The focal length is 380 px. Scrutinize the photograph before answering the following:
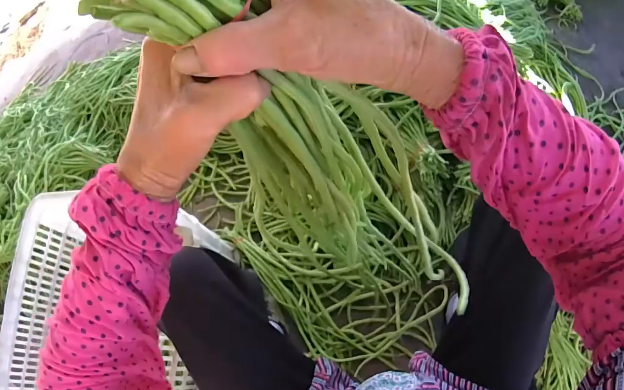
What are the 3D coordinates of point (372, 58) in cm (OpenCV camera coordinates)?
(2.7, -5.8, 15.1)

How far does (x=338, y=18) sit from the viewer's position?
0.142 metres

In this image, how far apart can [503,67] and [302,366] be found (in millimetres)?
418

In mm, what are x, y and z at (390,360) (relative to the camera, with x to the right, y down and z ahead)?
(181, 340, 734)

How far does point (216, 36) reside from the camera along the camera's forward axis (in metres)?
0.144

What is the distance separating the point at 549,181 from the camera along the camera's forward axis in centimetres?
18.2

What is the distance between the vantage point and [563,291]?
9.27 inches

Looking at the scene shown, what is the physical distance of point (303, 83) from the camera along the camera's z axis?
201mm

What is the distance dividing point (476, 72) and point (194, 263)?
33.8cm

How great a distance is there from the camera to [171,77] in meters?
0.170

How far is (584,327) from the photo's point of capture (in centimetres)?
19.1

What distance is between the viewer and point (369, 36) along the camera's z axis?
0.475 ft

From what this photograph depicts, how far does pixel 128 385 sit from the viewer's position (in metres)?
0.241

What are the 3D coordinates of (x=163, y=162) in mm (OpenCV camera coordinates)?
(-74, -18, 179)

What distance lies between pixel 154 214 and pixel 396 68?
14.9cm
